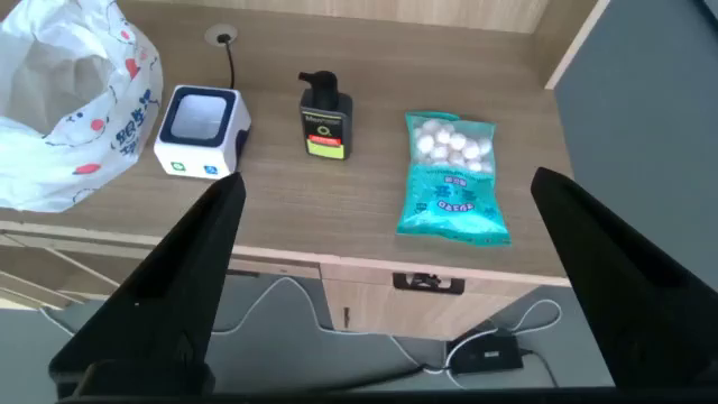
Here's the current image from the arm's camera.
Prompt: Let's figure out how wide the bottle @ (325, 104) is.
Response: 6.4 centimetres

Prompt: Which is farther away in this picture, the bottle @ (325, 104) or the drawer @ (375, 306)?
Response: the drawer

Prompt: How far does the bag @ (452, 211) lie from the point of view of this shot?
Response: 46.2 centimetres

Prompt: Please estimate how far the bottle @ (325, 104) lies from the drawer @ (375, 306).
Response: 49.0 centimetres

